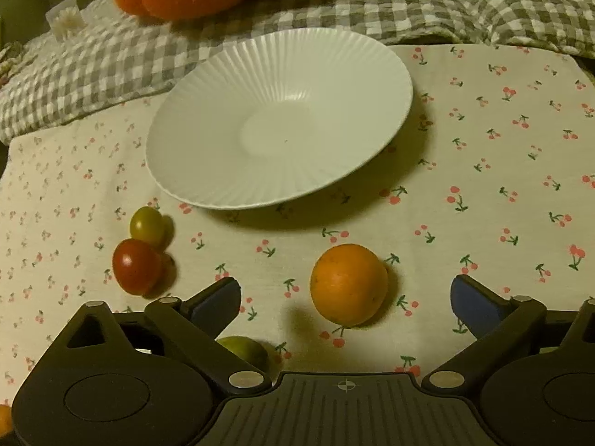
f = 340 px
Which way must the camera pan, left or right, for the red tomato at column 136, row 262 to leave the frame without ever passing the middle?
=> right
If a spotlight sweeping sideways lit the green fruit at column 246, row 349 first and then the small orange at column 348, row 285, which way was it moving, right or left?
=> right
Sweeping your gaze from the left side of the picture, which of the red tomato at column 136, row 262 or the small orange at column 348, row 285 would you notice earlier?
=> the red tomato
